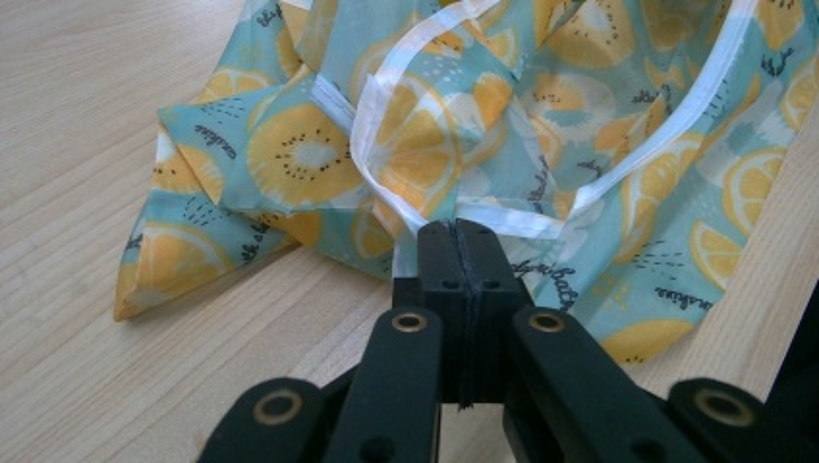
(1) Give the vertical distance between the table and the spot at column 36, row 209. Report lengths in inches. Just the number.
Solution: 0.0
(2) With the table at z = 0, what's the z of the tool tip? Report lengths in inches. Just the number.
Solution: 1.6
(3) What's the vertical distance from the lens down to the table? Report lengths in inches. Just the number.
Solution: 5.5
